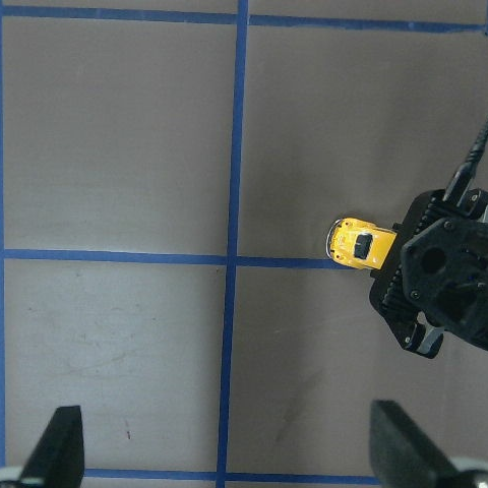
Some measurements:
From the viewpoint of this photo, the yellow toy car at column 359, row 244 is 44.7 cm away.
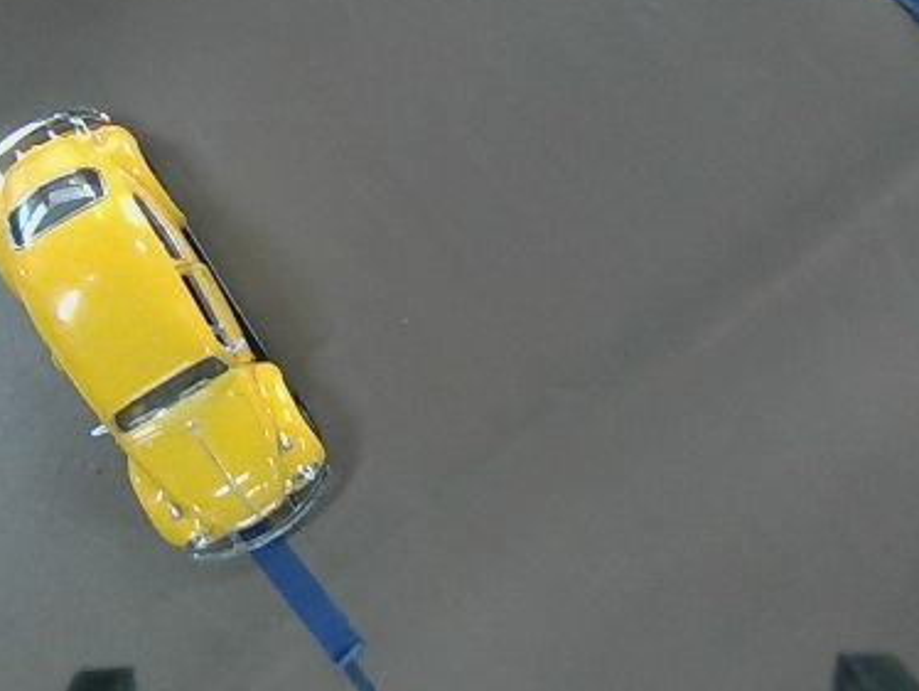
From the viewpoint of this photo, the yellow toy car at column 84, row 234 is 27.8 cm away.
